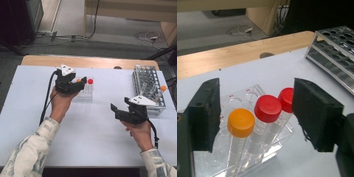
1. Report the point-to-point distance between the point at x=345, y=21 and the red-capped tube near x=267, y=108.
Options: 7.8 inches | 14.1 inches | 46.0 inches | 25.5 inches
46.0 inches
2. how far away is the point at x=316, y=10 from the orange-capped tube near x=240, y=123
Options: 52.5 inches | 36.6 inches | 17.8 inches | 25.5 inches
52.5 inches
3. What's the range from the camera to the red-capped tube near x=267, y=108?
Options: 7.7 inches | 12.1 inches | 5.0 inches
5.0 inches
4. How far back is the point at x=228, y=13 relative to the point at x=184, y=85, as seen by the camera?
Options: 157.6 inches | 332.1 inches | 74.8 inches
74.8 inches
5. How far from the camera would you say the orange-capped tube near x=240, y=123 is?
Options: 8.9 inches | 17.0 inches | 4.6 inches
4.6 inches
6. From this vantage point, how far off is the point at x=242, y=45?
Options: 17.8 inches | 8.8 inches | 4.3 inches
17.8 inches
